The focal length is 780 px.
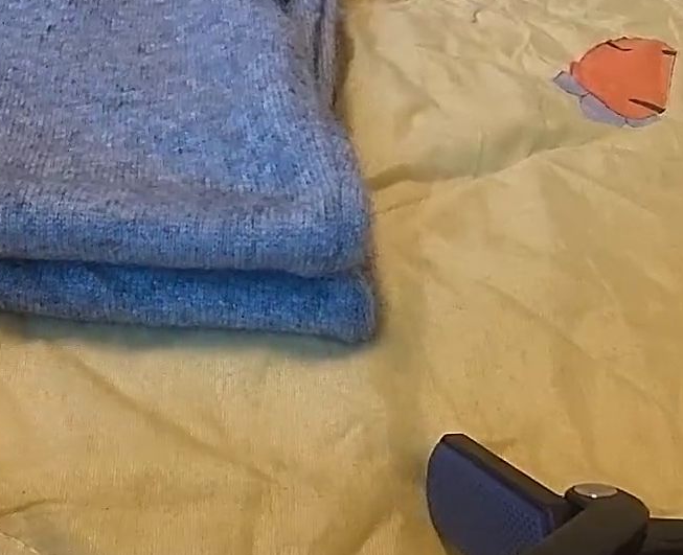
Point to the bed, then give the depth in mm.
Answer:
[655,228], 230 mm

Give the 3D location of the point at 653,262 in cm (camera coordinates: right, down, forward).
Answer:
(9.3, -0.4, 21.7)

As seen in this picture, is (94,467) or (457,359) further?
(457,359)

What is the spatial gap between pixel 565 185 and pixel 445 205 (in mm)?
45

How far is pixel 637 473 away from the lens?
16.0cm

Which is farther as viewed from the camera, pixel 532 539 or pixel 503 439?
pixel 503 439

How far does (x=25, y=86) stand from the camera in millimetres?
199

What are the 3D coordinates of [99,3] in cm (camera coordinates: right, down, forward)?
(-7.3, -8.6, 22.5)

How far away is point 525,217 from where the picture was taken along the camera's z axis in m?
0.22

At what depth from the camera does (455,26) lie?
32.8 centimetres

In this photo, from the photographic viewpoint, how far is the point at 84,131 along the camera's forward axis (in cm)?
19.0

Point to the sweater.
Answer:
(19,111)

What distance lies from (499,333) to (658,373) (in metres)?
0.04

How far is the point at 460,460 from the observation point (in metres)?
0.13

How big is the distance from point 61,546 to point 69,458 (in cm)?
2.0

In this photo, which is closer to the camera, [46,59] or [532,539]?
[532,539]

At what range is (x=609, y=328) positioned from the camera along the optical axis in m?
0.19

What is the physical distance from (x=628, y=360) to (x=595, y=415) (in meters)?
0.02

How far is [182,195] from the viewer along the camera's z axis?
0.17 m
